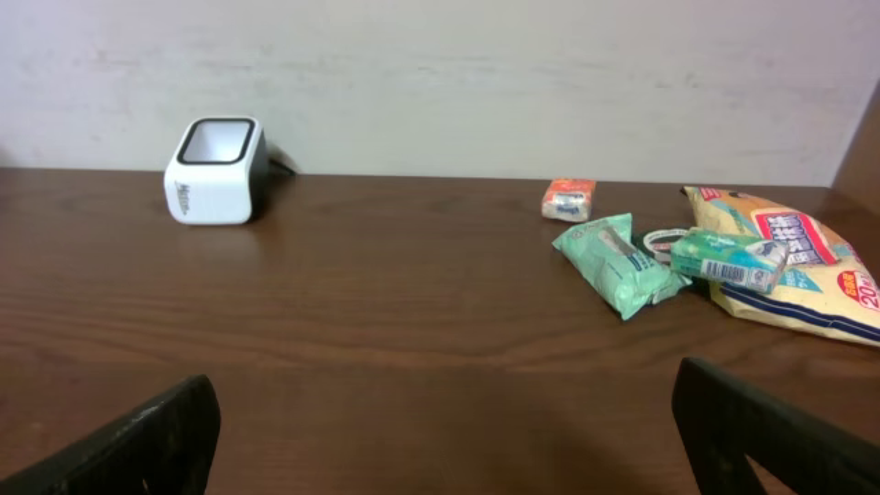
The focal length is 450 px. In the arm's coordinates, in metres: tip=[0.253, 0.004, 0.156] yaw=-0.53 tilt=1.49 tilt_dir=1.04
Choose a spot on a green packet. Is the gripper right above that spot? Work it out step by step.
Green packet: at (634, 282)
Spot straight below the gripper: below the picture
Gap right in the picture ≈ 0.163 m
Gap up in the picture ≈ 0.239 m
Picture right, in the arm's axes = (cos(yaw), sin(yaw)) = (cos(-0.53), sin(-0.53)) = (0.863, -0.506)
Picture up, in the arm's axes = (-sin(yaw), cos(yaw)) = (0.506, 0.863)
Move = gap right · picture right + gap up · picture up = 0.163 · (0.863, -0.506) + 0.239 · (0.506, 0.863) = (0.262, 0.124) m
Goal = tip + move = (0.253, 0.004) + (0.262, 0.124) = (0.515, 0.128) m
Distance to move = √(0.262² + 0.124²) = 0.290 m
Lined up (within 0.02 m)? 0.290 ≥ 0.02, so no
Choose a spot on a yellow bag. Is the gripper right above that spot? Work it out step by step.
Yellow bag: at (822, 303)
Spot straight below the gripper: below the picture
Gap right in the picture ≈ 0.303 m
Gap up in the picture ≈ 0.217 m
Picture right, in the arm's axes = (cos(yaw), sin(yaw)) = (cos(-0.53), sin(-0.53)) = (0.863, -0.506)
Picture up, in the arm's axes = (-sin(yaw), cos(yaw)) = (0.506, 0.863)
Move = gap right · picture right + gap up · picture up = 0.303 · (0.863, -0.506) + 0.217 · (0.506, 0.863) = (0.371, 0.034) m
Goal = tip + move = (0.253, 0.004) + (0.371, 0.034) = (0.624, 0.038) m
Distance to move = √(0.371² + 0.034²) = 0.373 m
Lined up (within 0.02 m)? 0.373 ≥ 0.02, so no
